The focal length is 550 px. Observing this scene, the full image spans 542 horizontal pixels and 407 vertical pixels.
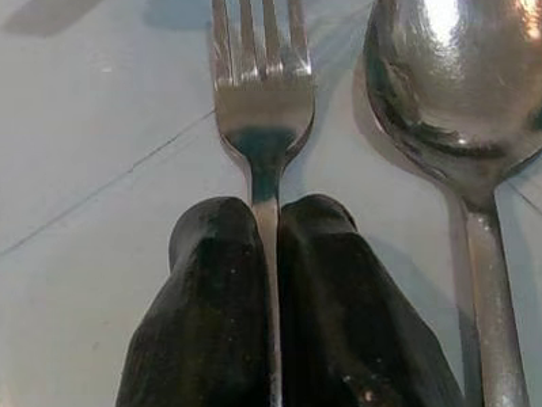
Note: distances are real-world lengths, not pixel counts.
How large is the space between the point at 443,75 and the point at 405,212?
0.097ft

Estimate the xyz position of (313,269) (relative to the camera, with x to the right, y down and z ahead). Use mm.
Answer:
(6, 9, 76)

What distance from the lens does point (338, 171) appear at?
115mm

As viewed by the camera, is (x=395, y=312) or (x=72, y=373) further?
(x=72, y=373)

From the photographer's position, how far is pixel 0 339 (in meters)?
0.10

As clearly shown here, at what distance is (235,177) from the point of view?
0.12m

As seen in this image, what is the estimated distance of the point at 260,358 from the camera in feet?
0.22

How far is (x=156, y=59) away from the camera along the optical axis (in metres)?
0.14

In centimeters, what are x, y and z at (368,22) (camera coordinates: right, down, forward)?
(2.2, -4.1, 12.5)

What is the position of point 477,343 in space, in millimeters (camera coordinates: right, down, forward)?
(33, 23, 93)

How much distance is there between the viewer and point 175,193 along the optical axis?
0.12 m

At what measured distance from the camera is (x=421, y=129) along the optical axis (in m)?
0.11

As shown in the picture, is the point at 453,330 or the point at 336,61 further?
the point at 336,61

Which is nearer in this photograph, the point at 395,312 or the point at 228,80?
the point at 395,312

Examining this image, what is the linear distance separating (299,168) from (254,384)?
0.205ft

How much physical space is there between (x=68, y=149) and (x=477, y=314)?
9.6cm

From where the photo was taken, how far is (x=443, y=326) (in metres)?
0.10

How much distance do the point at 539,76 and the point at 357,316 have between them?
0.07 metres

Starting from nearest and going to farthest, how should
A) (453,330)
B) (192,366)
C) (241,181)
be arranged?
(192,366) → (453,330) → (241,181)

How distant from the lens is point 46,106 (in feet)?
0.47

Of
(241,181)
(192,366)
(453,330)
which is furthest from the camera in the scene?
(241,181)
